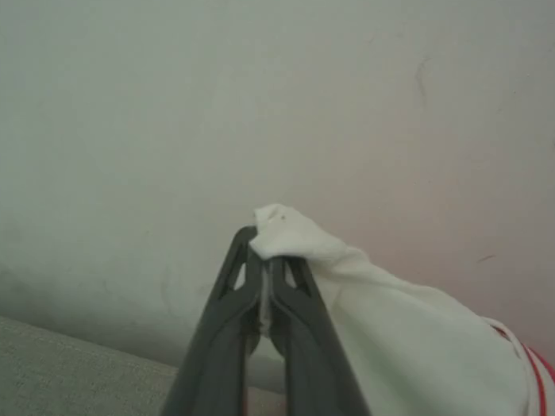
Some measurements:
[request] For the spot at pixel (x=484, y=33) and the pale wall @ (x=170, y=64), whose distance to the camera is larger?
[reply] The pale wall @ (x=170, y=64).
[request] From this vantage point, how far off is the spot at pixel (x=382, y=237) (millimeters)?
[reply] 295 mm.
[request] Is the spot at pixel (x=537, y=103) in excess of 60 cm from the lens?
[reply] No.
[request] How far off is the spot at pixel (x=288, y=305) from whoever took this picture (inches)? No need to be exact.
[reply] 3 in.
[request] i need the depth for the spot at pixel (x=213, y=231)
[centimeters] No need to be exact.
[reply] 31 cm.
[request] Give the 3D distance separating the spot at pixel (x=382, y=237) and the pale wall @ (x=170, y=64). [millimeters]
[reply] 191 mm.
